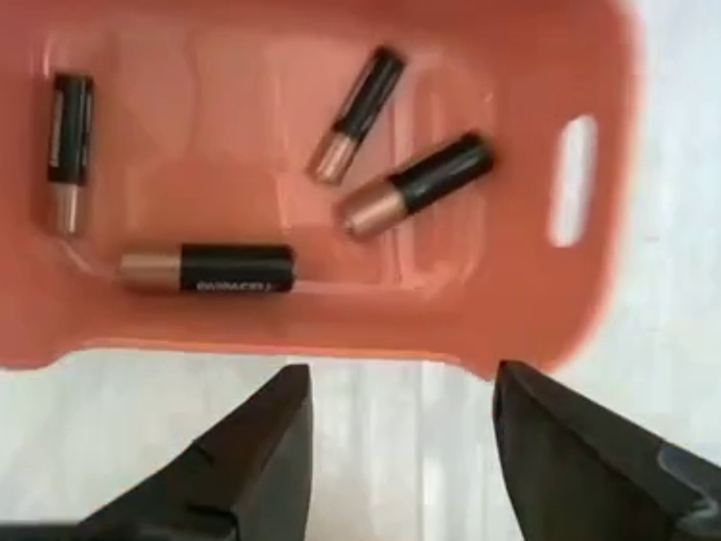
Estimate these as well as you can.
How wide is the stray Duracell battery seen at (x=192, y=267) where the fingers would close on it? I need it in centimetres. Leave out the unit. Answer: 1.3
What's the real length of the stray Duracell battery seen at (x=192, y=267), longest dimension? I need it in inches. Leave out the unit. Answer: 1.9
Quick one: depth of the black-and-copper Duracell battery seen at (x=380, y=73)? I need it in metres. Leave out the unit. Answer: 0.177
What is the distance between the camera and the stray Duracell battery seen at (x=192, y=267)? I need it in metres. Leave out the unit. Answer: 0.173
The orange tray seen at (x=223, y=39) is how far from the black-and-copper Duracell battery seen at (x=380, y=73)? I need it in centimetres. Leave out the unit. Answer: 4.5
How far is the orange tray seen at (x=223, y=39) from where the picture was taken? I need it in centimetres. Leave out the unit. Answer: 17.4
